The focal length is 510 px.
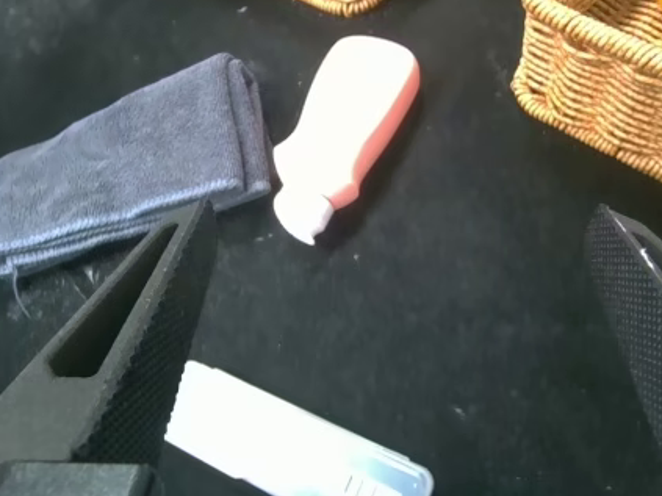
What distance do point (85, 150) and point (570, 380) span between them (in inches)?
10.98

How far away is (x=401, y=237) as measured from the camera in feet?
0.828

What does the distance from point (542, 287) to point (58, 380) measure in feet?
0.651

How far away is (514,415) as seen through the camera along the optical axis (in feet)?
0.678

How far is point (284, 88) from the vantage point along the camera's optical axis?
0.313 m

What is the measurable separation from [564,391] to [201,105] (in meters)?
0.224

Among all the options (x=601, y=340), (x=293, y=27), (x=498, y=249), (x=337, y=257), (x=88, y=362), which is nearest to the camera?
(x=88, y=362)

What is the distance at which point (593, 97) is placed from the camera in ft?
0.731

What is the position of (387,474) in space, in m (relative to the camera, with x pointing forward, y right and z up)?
(0.206, 0.023, -0.092)

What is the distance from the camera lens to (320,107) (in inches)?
10.52

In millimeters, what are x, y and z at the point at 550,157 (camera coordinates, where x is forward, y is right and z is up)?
(247, 110, 46)

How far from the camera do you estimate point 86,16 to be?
0.394 m

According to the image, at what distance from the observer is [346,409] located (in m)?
0.227

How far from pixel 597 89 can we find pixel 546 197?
0.174 ft

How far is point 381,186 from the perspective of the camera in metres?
0.267

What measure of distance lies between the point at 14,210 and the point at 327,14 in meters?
0.222

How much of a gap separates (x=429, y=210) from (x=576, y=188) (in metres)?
0.071

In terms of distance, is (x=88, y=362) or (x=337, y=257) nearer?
(x=88, y=362)

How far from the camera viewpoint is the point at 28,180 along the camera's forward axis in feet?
1.008

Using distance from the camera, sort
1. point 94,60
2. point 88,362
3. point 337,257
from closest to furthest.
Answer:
point 88,362 → point 337,257 → point 94,60

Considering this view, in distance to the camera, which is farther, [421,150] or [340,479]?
[421,150]

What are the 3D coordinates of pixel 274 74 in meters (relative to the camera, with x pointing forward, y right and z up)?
(0.320, -0.035, 0.109)

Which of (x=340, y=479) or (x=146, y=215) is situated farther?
(x=146, y=215)
